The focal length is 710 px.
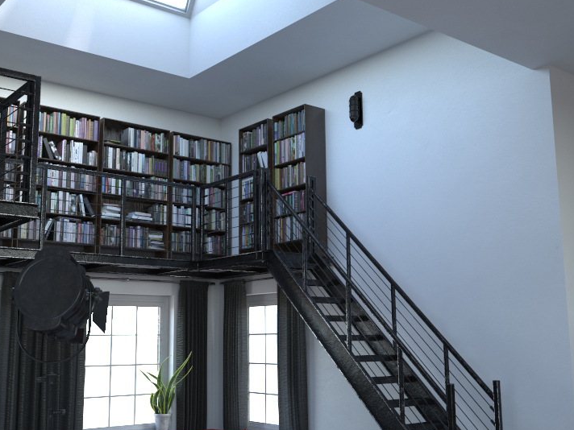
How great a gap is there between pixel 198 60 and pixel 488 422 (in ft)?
15.3

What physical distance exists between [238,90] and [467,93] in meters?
2.91

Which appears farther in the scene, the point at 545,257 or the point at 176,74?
the point at 176,74

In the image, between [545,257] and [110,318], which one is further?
[110,318]

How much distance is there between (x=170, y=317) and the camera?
858cm

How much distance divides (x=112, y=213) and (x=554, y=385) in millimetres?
4832

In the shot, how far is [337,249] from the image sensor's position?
701 cm

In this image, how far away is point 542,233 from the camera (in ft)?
18.6

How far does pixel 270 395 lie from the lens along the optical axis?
8237mm

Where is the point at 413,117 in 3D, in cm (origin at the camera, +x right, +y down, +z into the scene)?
(120, -92, 680)

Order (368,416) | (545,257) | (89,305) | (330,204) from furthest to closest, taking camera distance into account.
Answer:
(330,204) > (368,416) > (545,257) > (89,305)

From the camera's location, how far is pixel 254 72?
7.74 meters

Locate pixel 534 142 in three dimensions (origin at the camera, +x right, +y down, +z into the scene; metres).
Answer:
(1.98, -0.59, 5.80)

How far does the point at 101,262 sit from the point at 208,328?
7.30ft

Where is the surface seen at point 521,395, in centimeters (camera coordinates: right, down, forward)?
(184, 142, 566)

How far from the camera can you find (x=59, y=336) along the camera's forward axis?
10.3ft

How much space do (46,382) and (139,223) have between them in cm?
199

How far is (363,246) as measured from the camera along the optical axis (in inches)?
265

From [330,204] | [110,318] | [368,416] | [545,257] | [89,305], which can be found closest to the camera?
[89,305]

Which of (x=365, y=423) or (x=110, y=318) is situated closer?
(x=365, y=423)

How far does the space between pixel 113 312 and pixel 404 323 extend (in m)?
3.45

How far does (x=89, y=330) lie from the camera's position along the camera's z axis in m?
3.13

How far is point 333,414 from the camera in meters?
7.22
